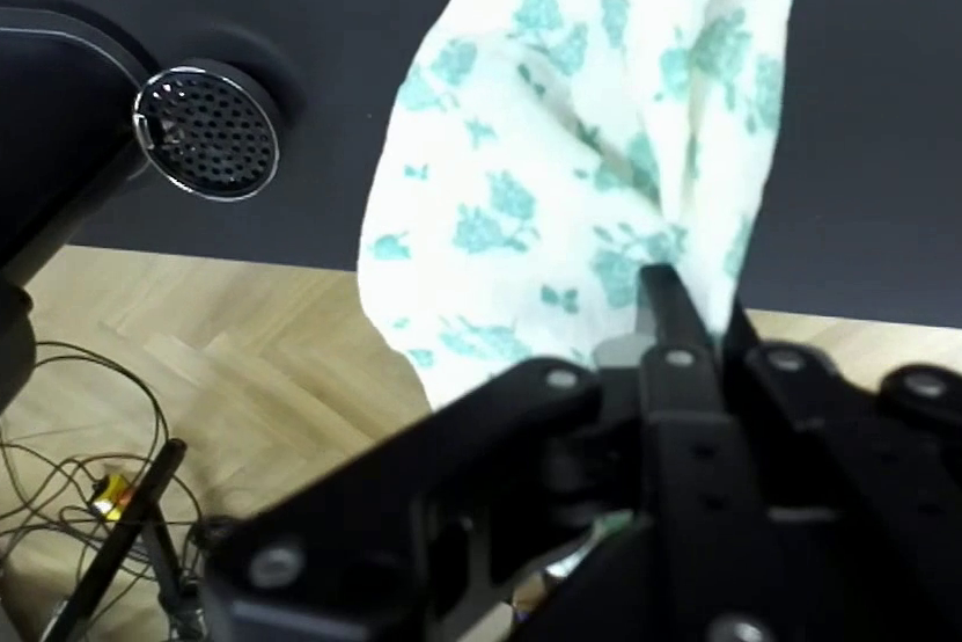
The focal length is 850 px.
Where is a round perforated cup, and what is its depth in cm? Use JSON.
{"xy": [207, 118], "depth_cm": 50.9}
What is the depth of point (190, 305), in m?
1.668
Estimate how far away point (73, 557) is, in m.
2.191
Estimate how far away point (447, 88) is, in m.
0.183
